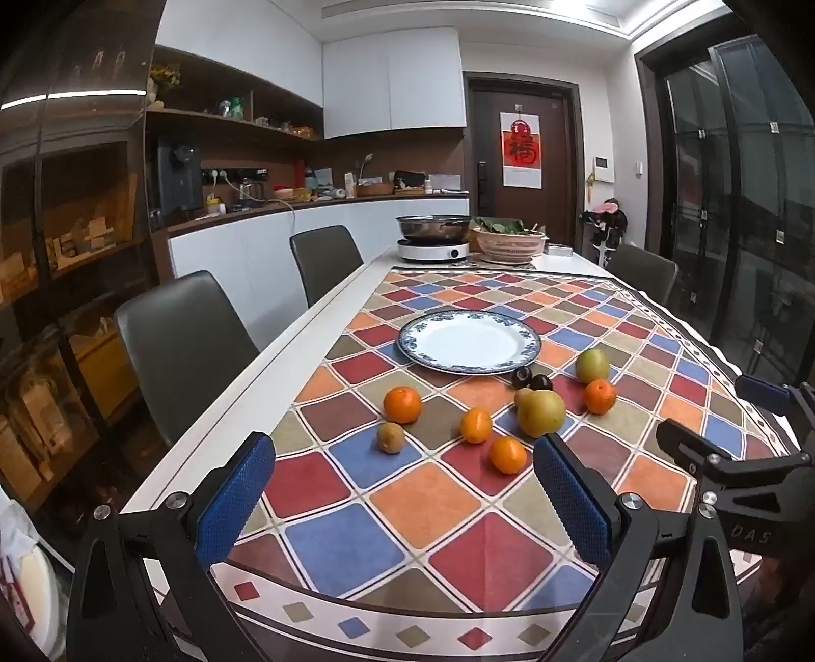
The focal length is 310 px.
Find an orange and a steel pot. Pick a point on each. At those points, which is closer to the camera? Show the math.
Orange: at (403, 403), depth ≈ 31.2 cm
Steel pot: at (442, 228), depth ≈ 95.1 cm
Compare the depths: 31.2 < 95.1
Answer: orange
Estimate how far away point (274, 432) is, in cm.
31.3
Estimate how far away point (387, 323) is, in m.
0.574
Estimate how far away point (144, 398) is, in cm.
54.4
